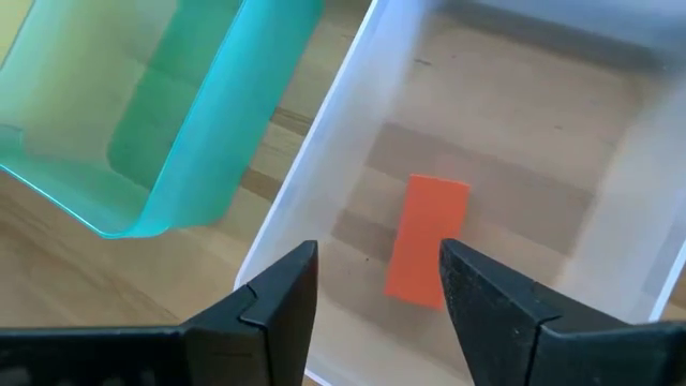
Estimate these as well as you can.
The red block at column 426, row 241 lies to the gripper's right.
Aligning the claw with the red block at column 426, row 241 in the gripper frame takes 2.7 cm right and 2.6 cm down.
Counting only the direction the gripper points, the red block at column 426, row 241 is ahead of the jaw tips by 5.5 cm.
